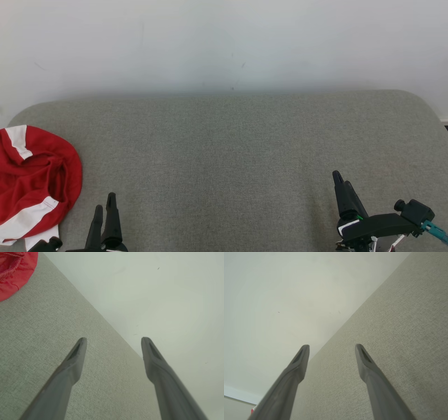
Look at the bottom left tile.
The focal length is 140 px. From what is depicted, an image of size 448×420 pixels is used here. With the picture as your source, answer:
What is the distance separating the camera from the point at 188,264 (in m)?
0.521

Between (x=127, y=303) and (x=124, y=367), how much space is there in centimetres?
33.3

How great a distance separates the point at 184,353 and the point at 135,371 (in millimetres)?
434

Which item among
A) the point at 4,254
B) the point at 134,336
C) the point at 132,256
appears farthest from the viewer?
the point at 134,336

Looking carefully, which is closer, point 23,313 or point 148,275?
point 23,313

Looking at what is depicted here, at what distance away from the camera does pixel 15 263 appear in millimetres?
201

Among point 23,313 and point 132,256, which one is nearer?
point 23,313

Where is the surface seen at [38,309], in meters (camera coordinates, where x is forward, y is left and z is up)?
(0.240, 0.129, 0.046)

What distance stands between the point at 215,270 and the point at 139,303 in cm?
31.7

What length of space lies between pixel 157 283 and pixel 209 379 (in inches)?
25.46

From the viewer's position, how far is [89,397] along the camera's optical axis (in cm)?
22.3

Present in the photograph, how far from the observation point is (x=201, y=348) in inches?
27.17

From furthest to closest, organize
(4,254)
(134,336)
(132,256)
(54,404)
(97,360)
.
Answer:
1. (134,336)
2. (132,256)
3. (97,360)
4. (4,254)
5. (54,404)

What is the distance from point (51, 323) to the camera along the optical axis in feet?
0.811

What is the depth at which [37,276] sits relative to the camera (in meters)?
0.296

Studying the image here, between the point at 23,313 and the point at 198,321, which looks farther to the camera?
the point at 198,321

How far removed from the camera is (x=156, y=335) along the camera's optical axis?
67.4cm

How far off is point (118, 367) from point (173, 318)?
0.419 metres

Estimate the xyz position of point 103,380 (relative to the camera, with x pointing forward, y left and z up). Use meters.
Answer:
(0.270, 0.017, -0.089)

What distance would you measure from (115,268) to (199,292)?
0.364m

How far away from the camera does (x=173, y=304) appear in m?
0.597

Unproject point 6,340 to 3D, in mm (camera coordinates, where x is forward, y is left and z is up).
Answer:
(173, 134, -6)

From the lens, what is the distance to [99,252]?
52.2 centimetres
